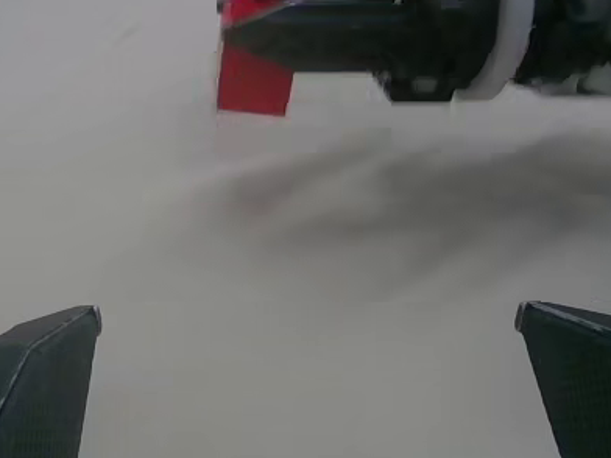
Relative to the camera, the spot at (x=512, y=212) sits at a depth of 10.9 in.
The picture puts the spot at (x=387, y=8) at a depth of 9.6 in.
Compared with the spot at (x=60, y=432), the spot at (x=211, y=273) is farther from the lens by 6.8 in.
The range from the camera to the spot at (x=262, y=47) is 9.7 in.
The z-distance from the camera to the spot at (x=290, y=31) is 9.5 in.
The spot at (x=278, y=45) appears at a camera distance of 9.7 in.
